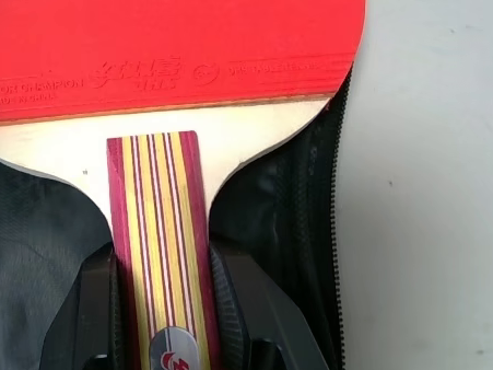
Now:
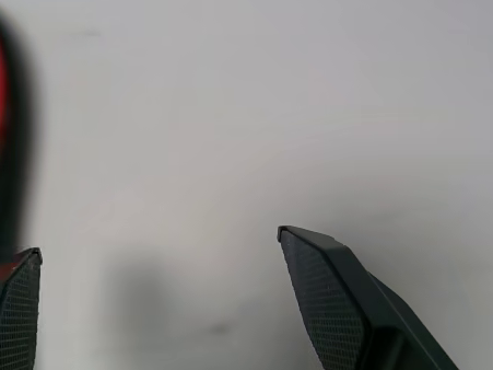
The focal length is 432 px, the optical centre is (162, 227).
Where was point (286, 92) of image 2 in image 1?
out of view
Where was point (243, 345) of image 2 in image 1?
out of view
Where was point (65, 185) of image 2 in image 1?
[393, 132]
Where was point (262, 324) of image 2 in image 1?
out of view
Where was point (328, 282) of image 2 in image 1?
on the gripper
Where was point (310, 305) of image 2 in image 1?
on the gripper
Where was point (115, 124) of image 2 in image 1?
[481, 54]
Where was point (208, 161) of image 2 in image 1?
out of view
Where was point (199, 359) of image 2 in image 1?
out of view
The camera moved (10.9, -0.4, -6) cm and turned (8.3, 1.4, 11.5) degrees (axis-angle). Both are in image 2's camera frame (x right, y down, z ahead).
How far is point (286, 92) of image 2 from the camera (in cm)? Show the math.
Same point in image 1: out of view, so can't triangulate
Depth by eye: about 19.7 cm
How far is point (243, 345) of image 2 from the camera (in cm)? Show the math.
Same point in image 1: out of view, so can't triangulate
Depth by eye: about 17.0 cm
